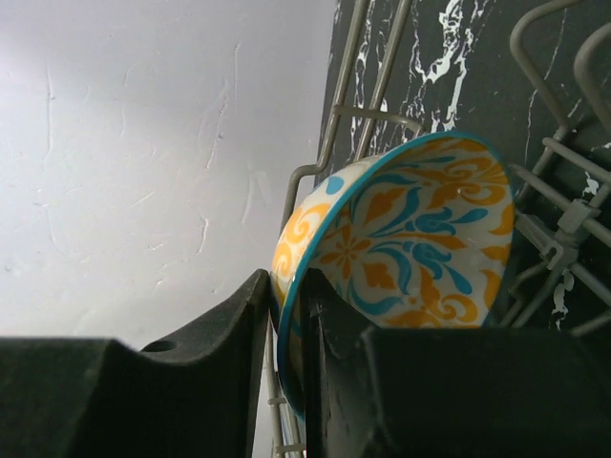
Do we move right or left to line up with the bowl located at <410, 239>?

For the bowl located at <410, 239>, it's right.

